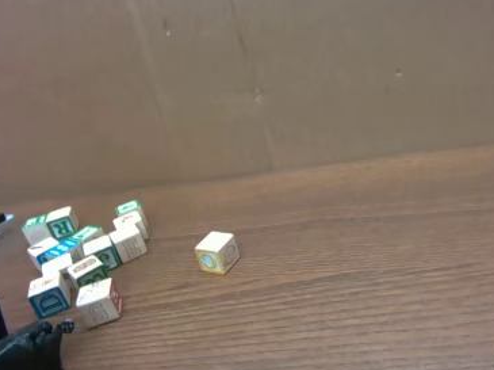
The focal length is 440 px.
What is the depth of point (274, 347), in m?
0.34
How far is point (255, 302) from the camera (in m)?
0.40
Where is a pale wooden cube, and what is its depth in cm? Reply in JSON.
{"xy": [217, 250], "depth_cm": 43.3}
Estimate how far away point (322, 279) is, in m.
0.41
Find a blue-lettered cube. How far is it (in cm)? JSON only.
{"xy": [48, 288], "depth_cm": 43.2}
